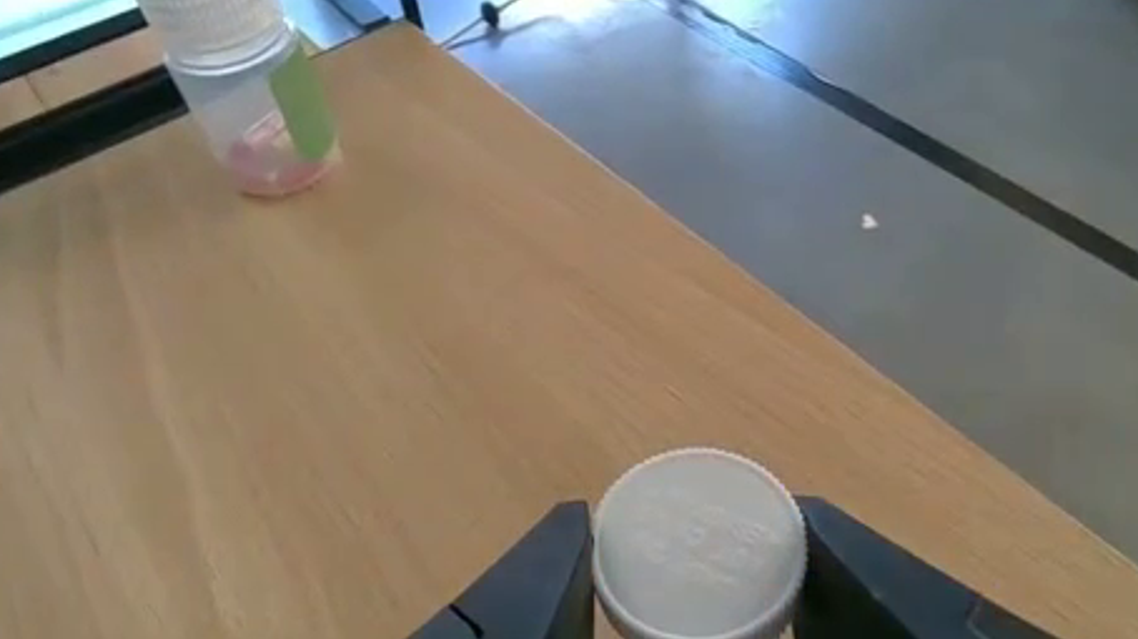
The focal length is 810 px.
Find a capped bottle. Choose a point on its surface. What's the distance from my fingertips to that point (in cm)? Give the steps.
Where the fingertips would meet: at (699, 530), depth ≈ 10.9 cm
Capped bottle: at (700, 582), depth ≈ 8.9 cm
Forward = object depth - fingertip depth = 8.9 - 10.9 = -2.0 cm
Right of the fingertips ≈ -0.2 cm
Down from the fingertips ≈ 0.2 cm
Distance = √(forward² + right² + down²) = √((-2.0)² + (-0.2)² + 0.2²) = 2.0 cm
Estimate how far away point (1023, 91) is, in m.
1.915
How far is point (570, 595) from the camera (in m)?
0.079
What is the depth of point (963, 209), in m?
1.678
